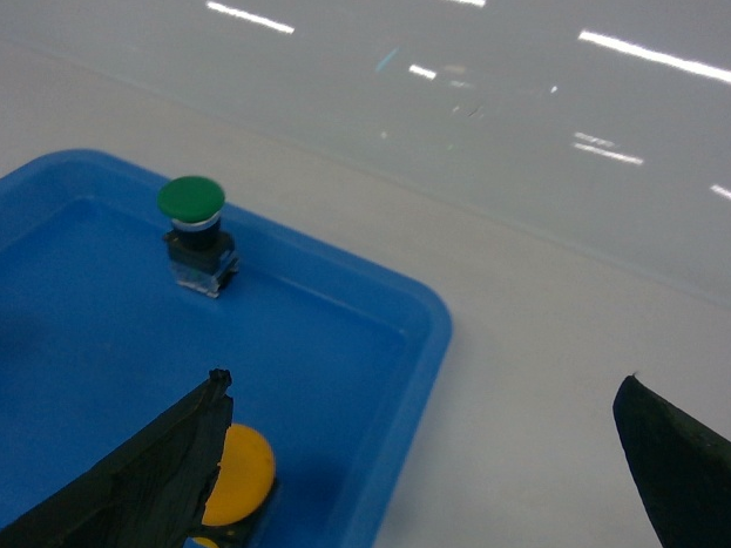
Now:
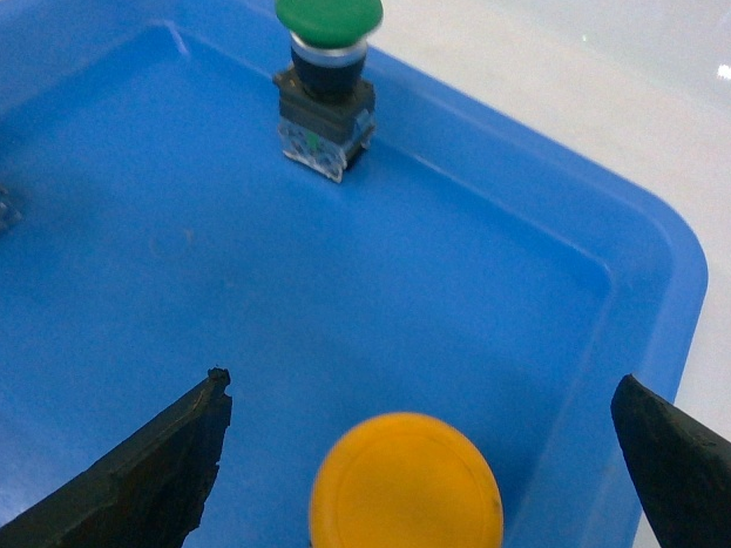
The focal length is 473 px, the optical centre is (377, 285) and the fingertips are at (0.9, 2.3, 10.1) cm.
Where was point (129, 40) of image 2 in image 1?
[60, 212]
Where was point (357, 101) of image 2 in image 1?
[220, 246]
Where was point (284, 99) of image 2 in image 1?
[171, 250]
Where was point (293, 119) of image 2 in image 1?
[179, 261]
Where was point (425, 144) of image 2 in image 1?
[275, 265]
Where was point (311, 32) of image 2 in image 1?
[180, 215]
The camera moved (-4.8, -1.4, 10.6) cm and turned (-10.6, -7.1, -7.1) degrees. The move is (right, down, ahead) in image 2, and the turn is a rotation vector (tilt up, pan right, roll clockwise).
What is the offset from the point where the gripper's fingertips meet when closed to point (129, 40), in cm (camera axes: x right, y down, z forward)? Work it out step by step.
Same point in image 1: (60, 212)
Lens distortion: small
Without the rotation = (60, 212) rotated by (10.6, 7.1, 7.1) degrees = (141, 92)
Parallax in y = 92 - 40 = 52 px
Pixels from centre = 92 - 285 = -193 px
Depth = (focal length · move down - pixels from centre · move ahead) / parallax = (473 · (-1.4) - (-193) · 10.6) / 52 = (-662.2 - (-2045.8)) / 52 = 1383.6 / 52 = 26.6 cm
Right of the camera ≈ -14.0 cm
Down from the camera ≈ -13.9 cm
From the fingertips = (right, down, depth) - fingertips = (-14.0, -13.9, 26.6) - (0.9, 2.3, 10.1) = (-14.9, -16.2, 16.5) cm
If I closed now, would that point be between the fingertips? no
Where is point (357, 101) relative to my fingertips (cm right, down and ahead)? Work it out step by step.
Same point in image 1: (220, 246)
Lens distortion: small
Without the rotation = (220, 246) rotated by (10.6, 7.1, 7.1) degrees = (290, 142)
Parallax in x = 290 - 357 = -67 px
Pixels from centre = 290 - 377 = -87 px
Depth = (focal length · move right - pixels from centre · move ahead) / parallax = (473 · (-4.8) - (-87) · 10.6) / (-67) = (-2270.4 - (-922.2)) / (-67) = -1348.2 / (-67) = 20.1 cm
Right of the camera = (x - centre x) · depth / focal length = (357 - 377) · 20.1 / 473 = -0.8 cm
Down from the camera = (y - centre y) · depth / focal length = (101 - 285) · 20.1 / 473 = -7.8 cm
From the fingertips = (right, down, depth) - fingertips = (-0.8, -7.8, 20.1) - (0.9, 2.3, 10.1) = (-1.7, -10.1, 10.0) cm
If I closed now, would that point be between the fingertips? no
